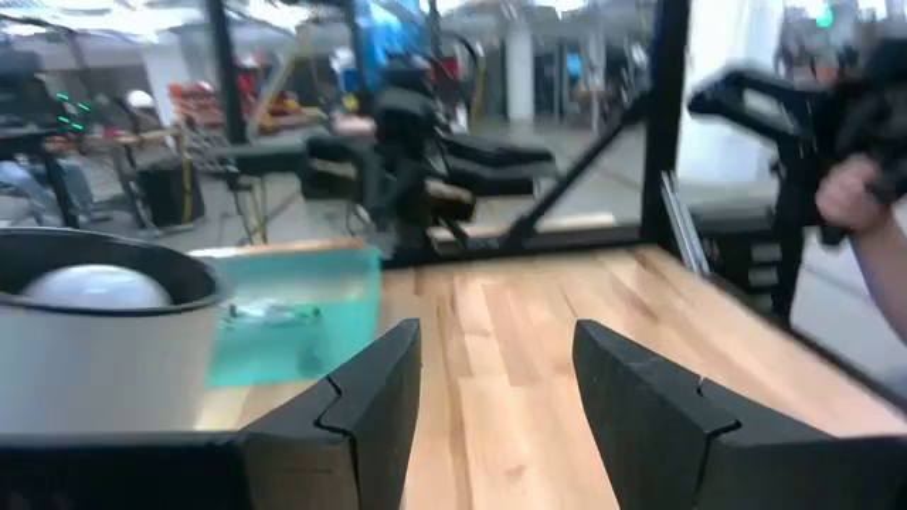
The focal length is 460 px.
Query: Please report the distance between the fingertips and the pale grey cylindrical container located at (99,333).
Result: 6.0 in
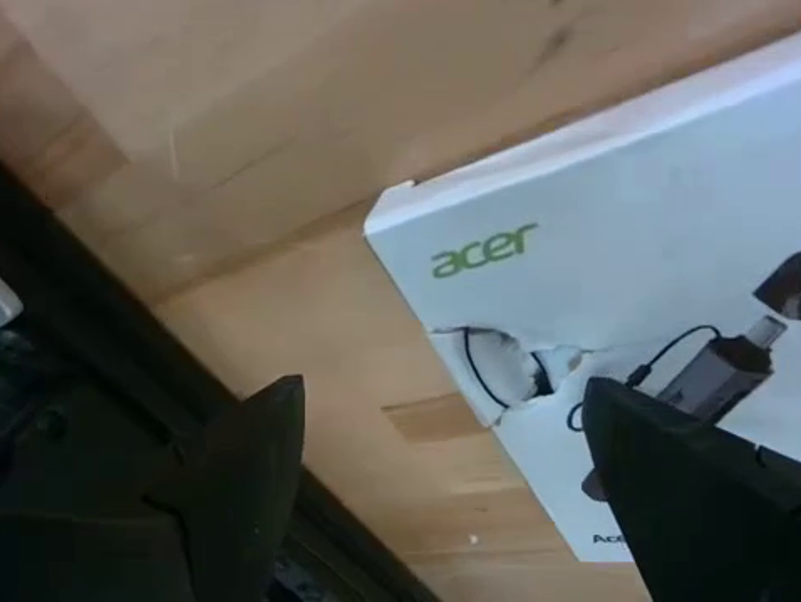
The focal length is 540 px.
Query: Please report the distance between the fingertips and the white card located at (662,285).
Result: 1.8 in
